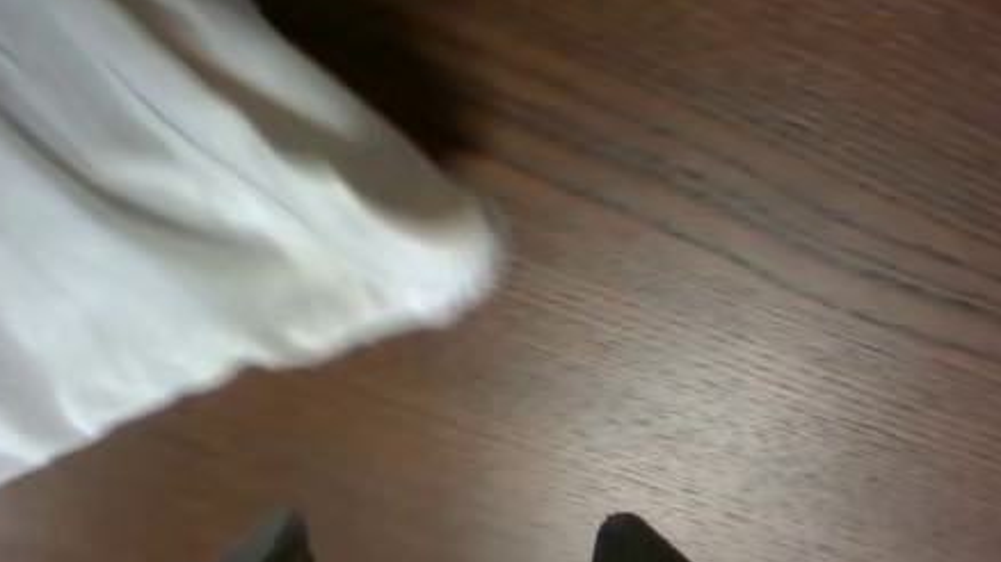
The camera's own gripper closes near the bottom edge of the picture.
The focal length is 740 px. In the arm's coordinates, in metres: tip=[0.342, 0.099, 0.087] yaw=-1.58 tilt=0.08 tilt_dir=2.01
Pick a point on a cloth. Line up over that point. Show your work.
Cloth: at (62, 117)
Spot straight below the gripper: (482, 242)
Gap right in the image ~ -0.092 m
Gap up in the image ~ 0.032 m
Image right, in the arm's axes = (cos(yaw), sin(yaw)) = (cos(-1.58), sin(-1.58)) = (-0.009, -1.000)
Image up, in the arm's axes = (-sin(yaw), cos(yaw)) = (1.000, -0.009)
Move = gap right * image right + gap up * image up = -0.092 * (-0.009, -1.000) + 0.032 * (1.000, -0.009) = (0.033, 0.092) m
New position = tip + move = (0.342, 0.099) + (0.033, 0.092) = (0.375, 0.191) m
Distance to move = sqrt(0.033**2 + 0.092**2) = 0.098 m
Lined up before moving (within 0.02 m)? 0.098 >= 0.02, so no
